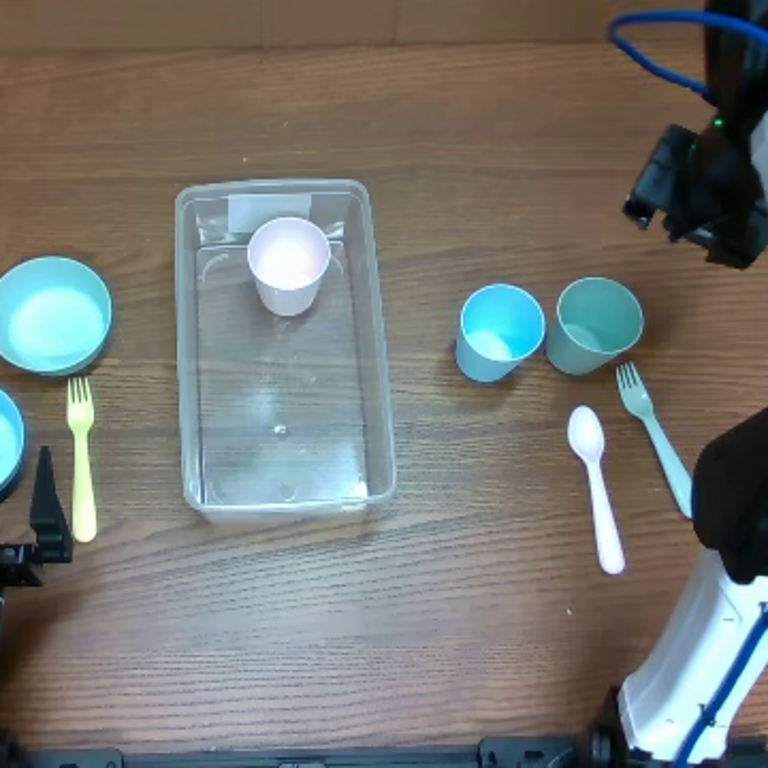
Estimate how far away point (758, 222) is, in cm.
70.6
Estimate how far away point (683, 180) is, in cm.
70.0
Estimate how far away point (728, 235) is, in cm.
70.6
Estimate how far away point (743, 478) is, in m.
0.52
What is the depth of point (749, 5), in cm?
62.3
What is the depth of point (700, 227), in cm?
71.3
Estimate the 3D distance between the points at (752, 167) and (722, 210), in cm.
6.4
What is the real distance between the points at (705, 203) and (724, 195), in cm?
2.1
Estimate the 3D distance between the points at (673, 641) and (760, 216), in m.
0.31
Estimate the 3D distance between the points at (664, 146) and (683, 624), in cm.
35.0
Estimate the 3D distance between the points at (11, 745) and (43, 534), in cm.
15.6
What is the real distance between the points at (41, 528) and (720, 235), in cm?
53.6
